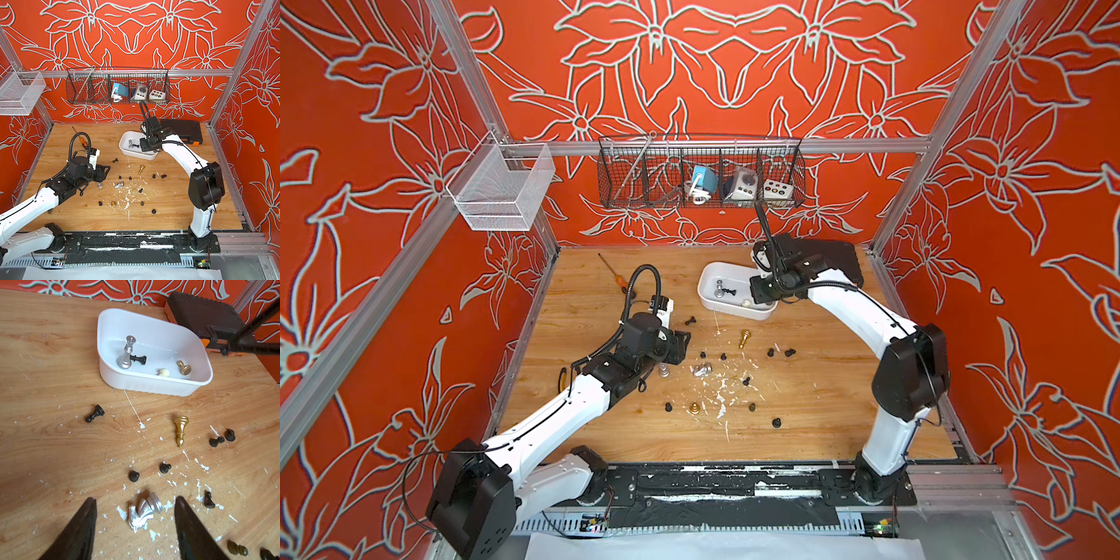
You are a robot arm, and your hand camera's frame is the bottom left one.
measured fingertip distance to the toppled silver knight @ (145,510) (inches): 6
